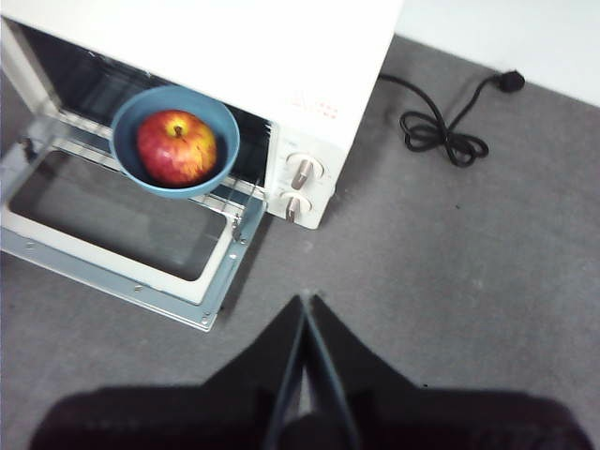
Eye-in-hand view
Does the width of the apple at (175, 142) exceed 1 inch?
Yep
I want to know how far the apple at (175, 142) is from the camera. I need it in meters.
Roughly 0.394 meters
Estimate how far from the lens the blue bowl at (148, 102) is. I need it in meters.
Roughly 0.426 meters
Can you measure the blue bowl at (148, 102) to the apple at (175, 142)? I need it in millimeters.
Roughly 68 millimeters
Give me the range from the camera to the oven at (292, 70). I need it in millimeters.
Roughly 376 millimeters
